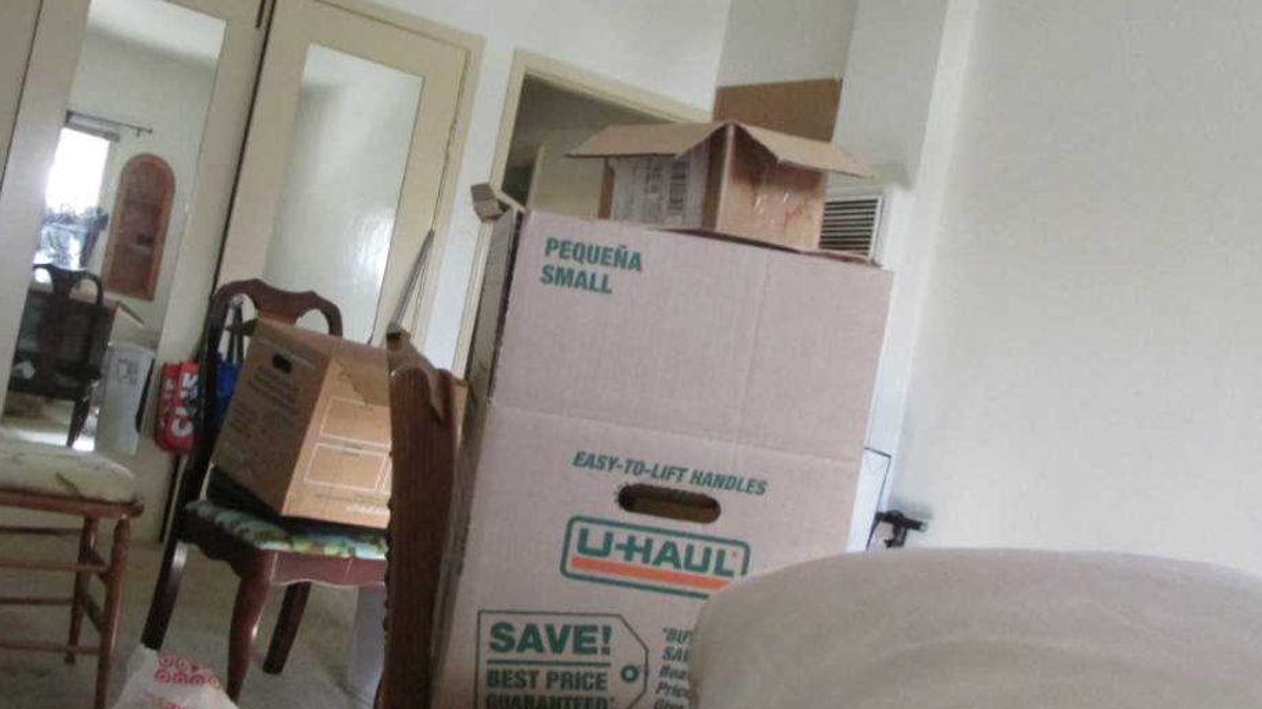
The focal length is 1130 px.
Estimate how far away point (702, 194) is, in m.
1.32
